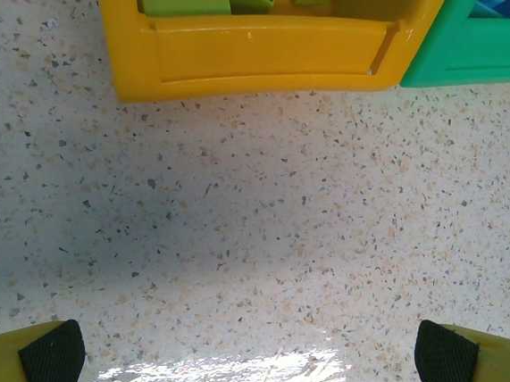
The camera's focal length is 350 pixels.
Tell me whether the yellow bin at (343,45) is left or right of the end effector.
=> Relative to my fingers, the yellow bin is on my right.
The green container at (465,49) within 7 centimeters of the fingers' ends?
=> No.
How much approach distance remains between the fingertips and the yellow bin?
=> Depth-wise, along the approach, the yellow bin lies in front of the fingers by 8.1 centimeters.
